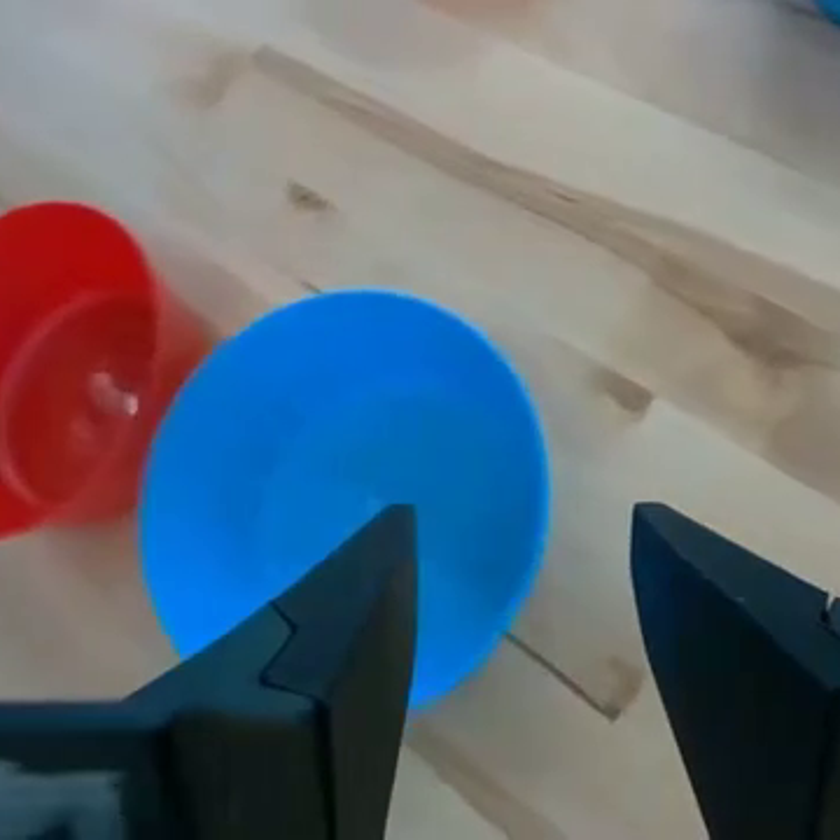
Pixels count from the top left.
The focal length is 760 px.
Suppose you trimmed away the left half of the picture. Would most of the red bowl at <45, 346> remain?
No.
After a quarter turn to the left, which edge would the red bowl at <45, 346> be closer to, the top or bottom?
Bottom.
